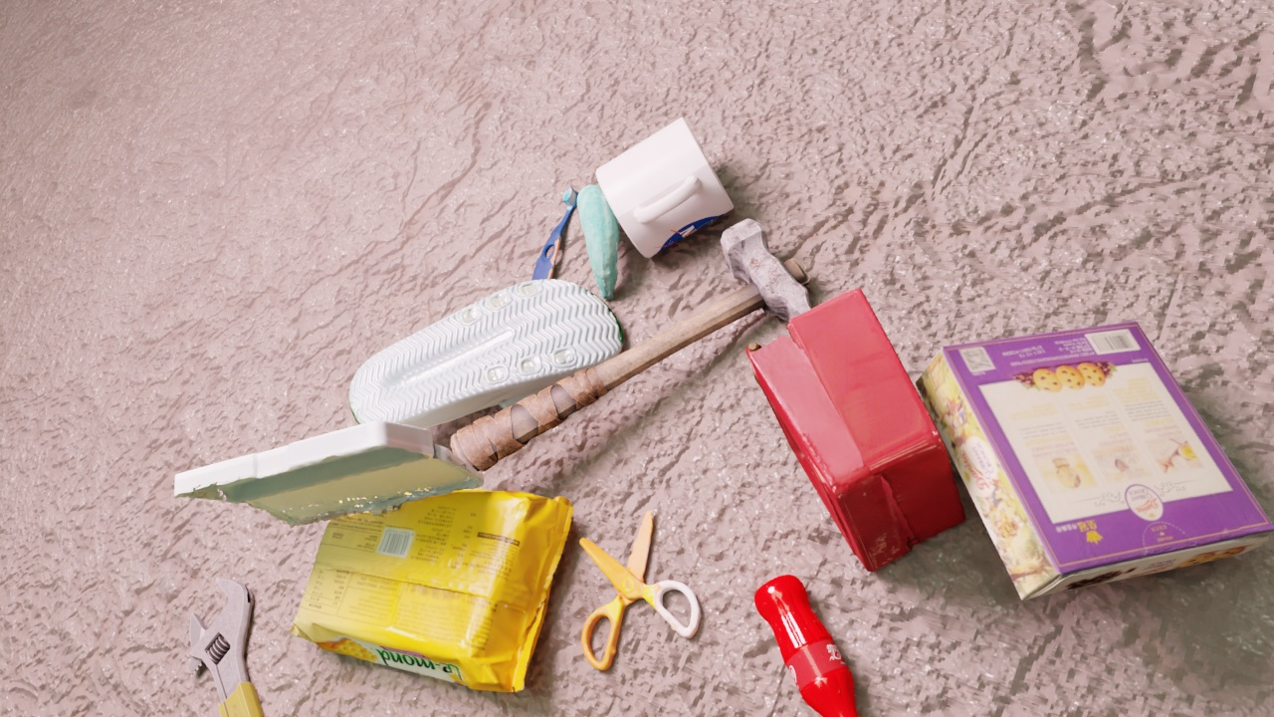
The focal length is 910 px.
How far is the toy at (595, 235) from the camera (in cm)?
83.5
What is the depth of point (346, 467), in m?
0.682
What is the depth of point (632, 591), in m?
0.689
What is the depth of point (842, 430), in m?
0.549
